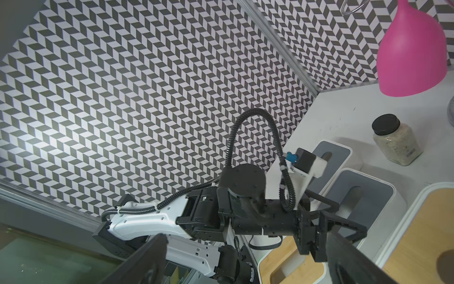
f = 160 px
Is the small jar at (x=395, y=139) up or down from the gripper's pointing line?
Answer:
Down.
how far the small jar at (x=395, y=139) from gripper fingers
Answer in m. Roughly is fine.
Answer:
0.38 metres.
